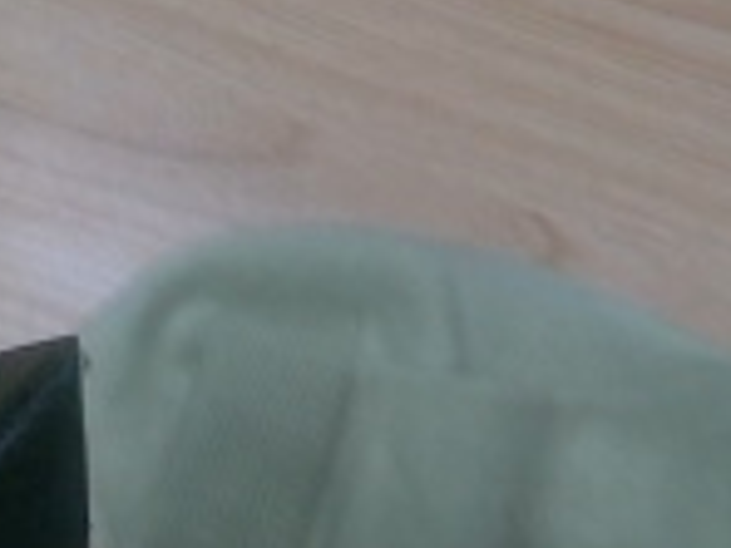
distance camera to the spot at (654, 496): 13.7 cm
depth reading for the spot at (471, 111): 17.0 cm
camera-nearest of the spot at (209, 313) and the spot at (501, 46): the spot at (209, 313)
the spot at (654, 274) z distance from camera: 15.5 cm
range to the spot at (614, 318): 15.1 cm
measured depth of the spot at (585, 150): 16.6 cm
Distance (the spot at (614, 318), the spot at (501, 46)): 5.1 cm
